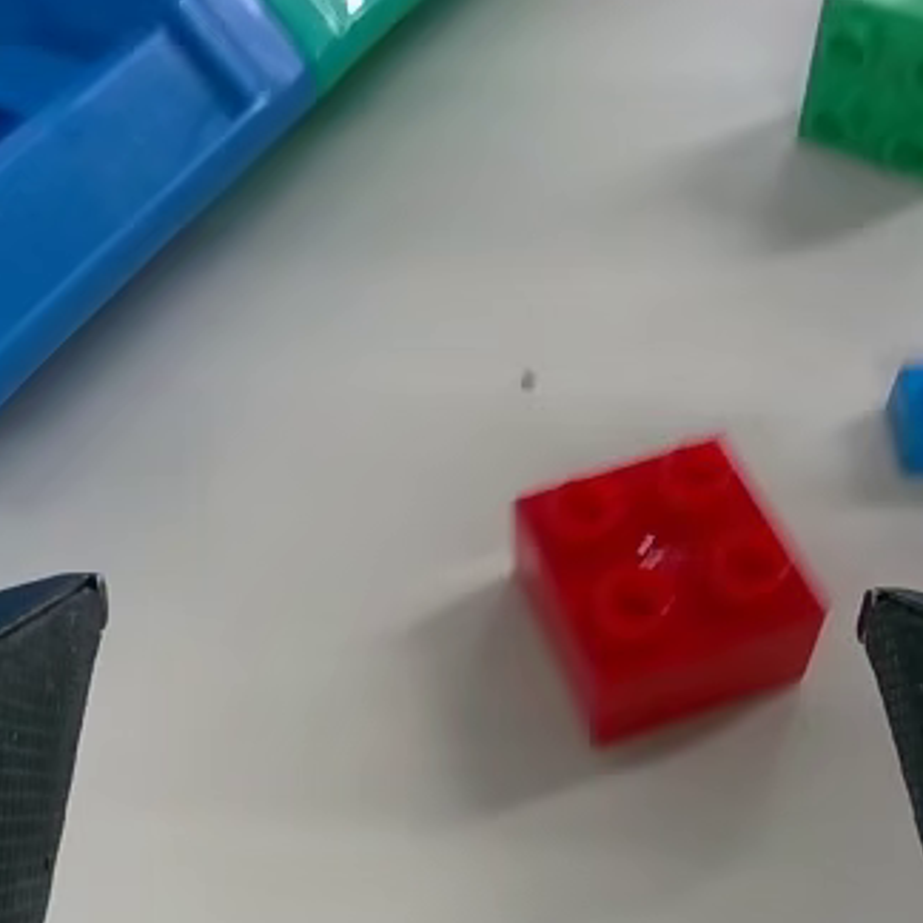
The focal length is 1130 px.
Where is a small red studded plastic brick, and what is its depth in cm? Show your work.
Position in the image: (676, 605)
Edges: (629, 464), (710, 707)
Apparent size = sqrt((710 - 629)**2 + (707 - 464)**2) = 256 px
Real size ~ 3.5 cm
Depth = focal length * real size / apparent size = 1130 * 3.5 / 256 = 15.4 cm
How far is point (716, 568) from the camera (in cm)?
14.5
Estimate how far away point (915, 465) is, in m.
0.170
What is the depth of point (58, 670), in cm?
9.1
